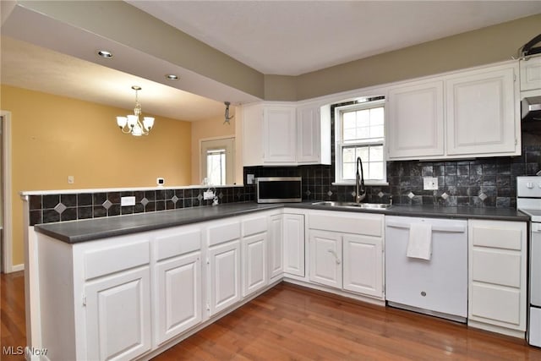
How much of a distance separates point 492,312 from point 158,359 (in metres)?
2.38

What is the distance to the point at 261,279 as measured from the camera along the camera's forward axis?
269 centimetres

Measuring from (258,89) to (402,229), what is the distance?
7.01ft

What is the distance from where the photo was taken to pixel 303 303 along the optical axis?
2576 millimetres

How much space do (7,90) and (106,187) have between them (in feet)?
5.88

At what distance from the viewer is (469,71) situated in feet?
7.75

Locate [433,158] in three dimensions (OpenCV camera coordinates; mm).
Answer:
(1496, -202, 2537)

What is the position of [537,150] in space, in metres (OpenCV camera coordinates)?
(2.22, -0.25, 2.30)

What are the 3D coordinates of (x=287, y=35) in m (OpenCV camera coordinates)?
(0.15, -1.28, 2.43)

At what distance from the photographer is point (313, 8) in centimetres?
205

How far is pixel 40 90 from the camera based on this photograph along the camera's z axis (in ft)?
12.6

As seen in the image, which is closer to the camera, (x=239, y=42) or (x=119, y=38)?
(x=119, y=38)

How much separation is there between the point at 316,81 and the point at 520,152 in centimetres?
202

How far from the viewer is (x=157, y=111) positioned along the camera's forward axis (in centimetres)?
520

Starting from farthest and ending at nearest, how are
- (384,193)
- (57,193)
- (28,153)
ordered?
(28,153)
(384,193)
(57,193)

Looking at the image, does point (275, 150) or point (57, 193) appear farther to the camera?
point (275, 150)

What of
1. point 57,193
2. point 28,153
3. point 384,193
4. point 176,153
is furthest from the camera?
point 176,153

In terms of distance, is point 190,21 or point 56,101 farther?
point 56,101

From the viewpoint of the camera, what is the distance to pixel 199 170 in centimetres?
608

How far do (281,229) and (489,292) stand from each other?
1.80 meters

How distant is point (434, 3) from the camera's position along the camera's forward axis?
2031mm

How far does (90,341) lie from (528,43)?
3471mm

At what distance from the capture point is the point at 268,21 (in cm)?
222
